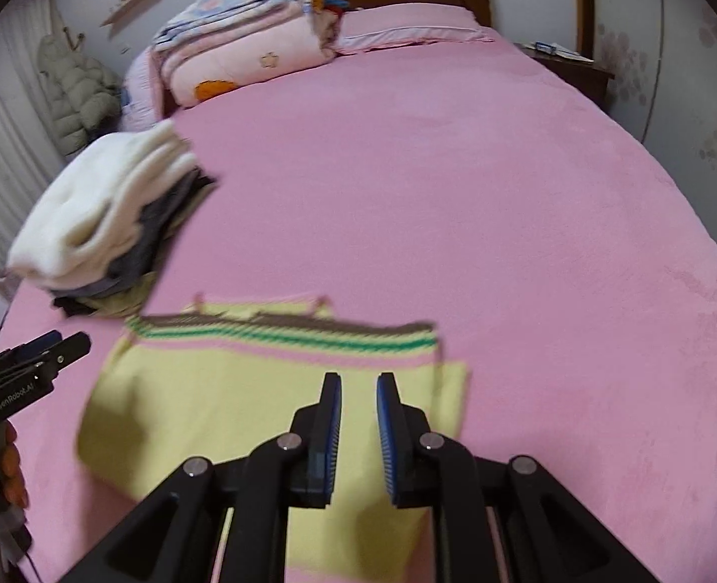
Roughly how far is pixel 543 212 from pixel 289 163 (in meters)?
0.335

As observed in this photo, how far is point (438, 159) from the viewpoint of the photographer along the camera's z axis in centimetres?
34.6

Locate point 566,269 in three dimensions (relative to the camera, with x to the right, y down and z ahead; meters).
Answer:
(0.180, -0.020, 0.222)

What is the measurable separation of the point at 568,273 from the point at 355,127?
0.379 metres

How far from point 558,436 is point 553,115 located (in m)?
0.528

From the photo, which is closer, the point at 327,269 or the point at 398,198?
the point at 327,269

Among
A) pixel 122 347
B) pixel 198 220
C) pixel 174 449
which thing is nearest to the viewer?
pixel 174 449

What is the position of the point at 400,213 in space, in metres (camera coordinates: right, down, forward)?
(0.042, -0.077, 0.296)

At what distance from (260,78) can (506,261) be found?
1017mm

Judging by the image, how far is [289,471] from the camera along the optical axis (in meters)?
0.067

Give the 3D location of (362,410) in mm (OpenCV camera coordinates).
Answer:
(3, 76, 187)

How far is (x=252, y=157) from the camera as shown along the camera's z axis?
1.470 ft

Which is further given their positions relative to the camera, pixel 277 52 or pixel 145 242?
pixel 277 52

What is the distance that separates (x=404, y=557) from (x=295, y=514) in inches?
2.89

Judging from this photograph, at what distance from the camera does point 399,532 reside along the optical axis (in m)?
0.137

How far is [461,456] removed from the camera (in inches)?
2.68

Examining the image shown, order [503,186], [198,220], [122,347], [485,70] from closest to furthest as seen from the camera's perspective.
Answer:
[122,347] < [503,186] < [198,220] < [485,70]

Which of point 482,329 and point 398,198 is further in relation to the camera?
point 398,198

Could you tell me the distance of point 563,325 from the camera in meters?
0.194

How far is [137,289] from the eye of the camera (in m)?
0.309

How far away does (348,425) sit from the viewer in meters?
0.182

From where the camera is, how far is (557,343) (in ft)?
0.616

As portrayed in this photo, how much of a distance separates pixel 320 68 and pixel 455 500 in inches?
42.52
